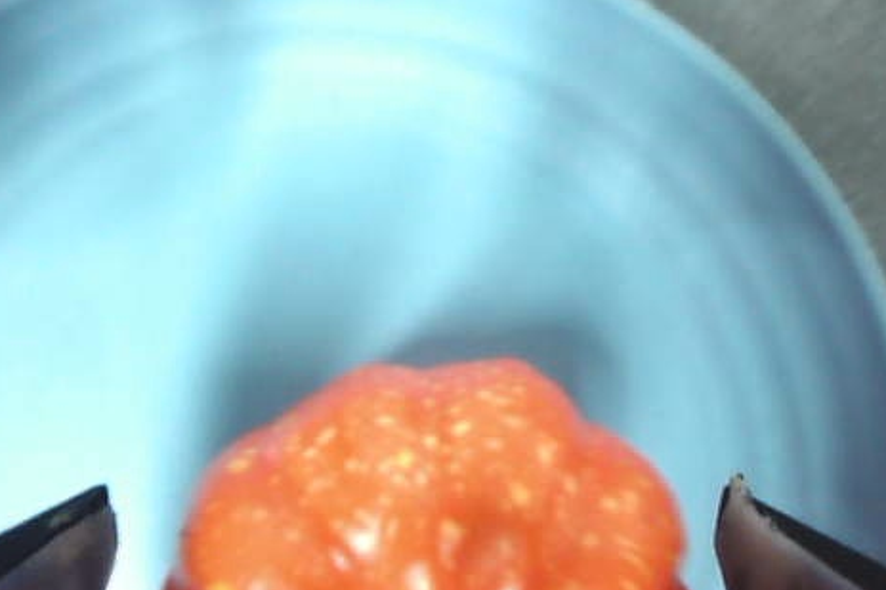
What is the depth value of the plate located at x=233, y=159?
It's about 16.3 centimeters away.
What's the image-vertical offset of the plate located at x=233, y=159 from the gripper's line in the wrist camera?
About 4.6 centimeters up.
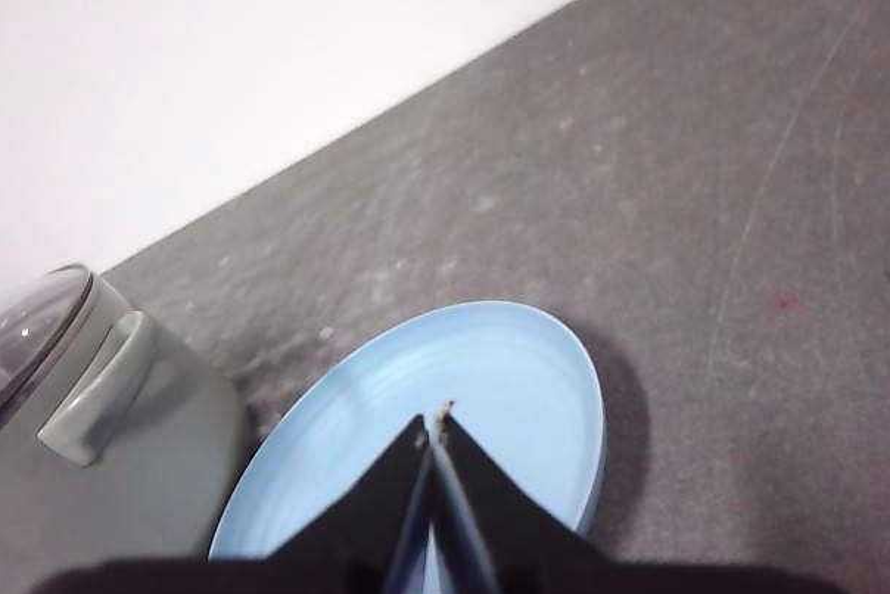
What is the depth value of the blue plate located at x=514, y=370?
It's about 31.6 centimeters away.
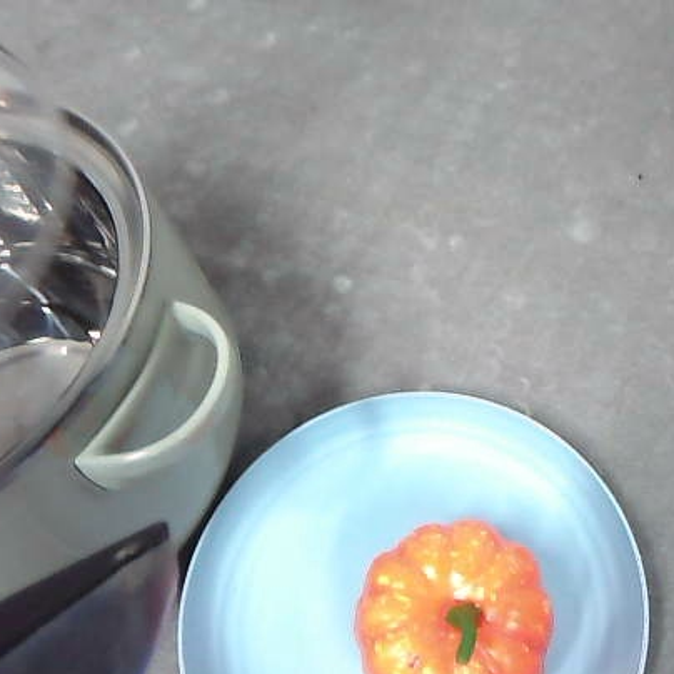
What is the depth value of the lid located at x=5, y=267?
It's about 37.3 centimeters away.
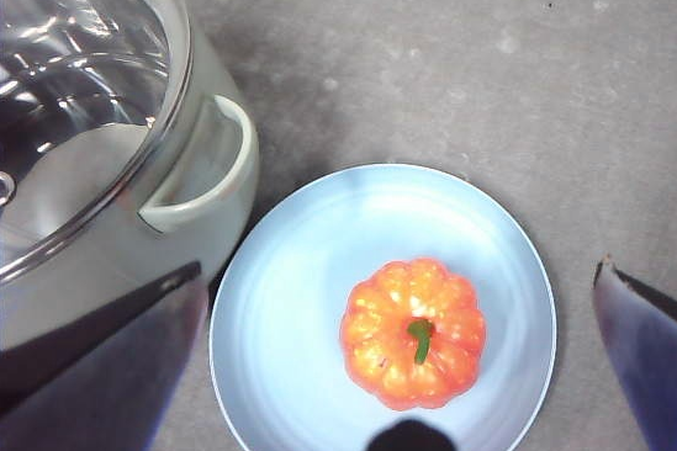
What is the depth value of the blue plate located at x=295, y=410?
It's about 31.9 centimeters away.
